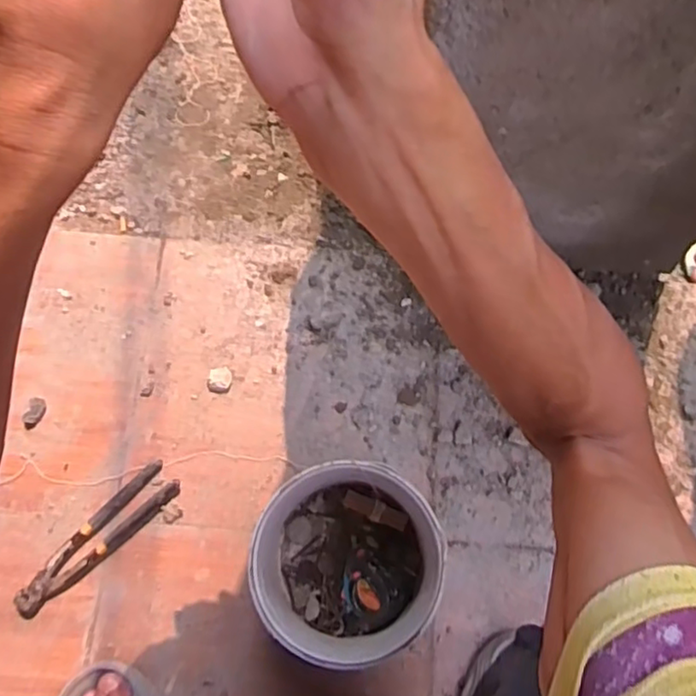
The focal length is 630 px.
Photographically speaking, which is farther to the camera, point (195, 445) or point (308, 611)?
point (195, 445)

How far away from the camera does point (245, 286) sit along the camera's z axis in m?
0.895

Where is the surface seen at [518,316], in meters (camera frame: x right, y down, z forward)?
(0.082, -0.015, 0.302)

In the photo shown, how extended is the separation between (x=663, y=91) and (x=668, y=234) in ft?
0.937

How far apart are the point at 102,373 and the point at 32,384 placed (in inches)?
3.73

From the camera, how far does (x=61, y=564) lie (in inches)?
29.83

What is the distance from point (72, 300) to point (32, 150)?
74.8cm

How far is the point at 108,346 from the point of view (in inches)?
33.93

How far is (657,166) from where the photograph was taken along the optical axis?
67.2cm

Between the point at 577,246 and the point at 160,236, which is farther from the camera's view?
the point at 160,236

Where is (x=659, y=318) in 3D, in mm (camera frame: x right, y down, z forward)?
(441, -41, 892)

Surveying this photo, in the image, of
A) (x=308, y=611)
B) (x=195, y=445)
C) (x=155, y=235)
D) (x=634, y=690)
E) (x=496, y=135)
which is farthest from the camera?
(x=155, y=235)

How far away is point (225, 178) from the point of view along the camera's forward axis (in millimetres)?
933

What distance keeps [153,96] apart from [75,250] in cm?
25.4

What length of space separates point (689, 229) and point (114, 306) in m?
0.772

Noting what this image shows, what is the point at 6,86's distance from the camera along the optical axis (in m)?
0.193

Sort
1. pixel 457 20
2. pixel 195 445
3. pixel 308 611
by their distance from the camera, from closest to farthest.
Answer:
1. pixel 457 20
2. pixel 308 611
3. pixel 195 445

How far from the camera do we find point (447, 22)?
1.682 feet

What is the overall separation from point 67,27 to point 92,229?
807mm

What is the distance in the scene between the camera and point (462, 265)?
0.275 metres

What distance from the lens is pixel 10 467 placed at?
810mm

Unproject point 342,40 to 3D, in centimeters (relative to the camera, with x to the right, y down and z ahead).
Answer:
(-0.2, -9.7, 20.0)

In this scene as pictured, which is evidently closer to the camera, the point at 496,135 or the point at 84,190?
the point at 496,135
